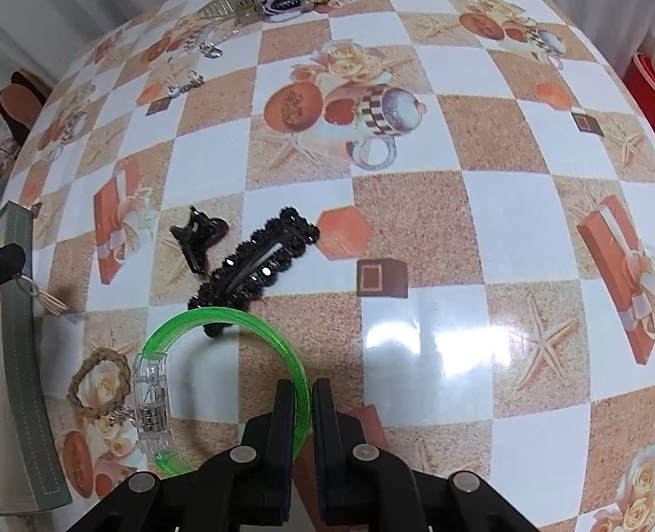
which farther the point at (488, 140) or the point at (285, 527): the point at (488, 140)
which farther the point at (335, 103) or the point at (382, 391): the point at (335, 103)
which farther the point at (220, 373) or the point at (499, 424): the point at (220, 373)
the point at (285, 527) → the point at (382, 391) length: 90 millimeters
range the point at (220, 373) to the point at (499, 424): 146 millimeters
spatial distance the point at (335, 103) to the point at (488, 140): 103 millimeters
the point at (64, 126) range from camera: 287 millimeters
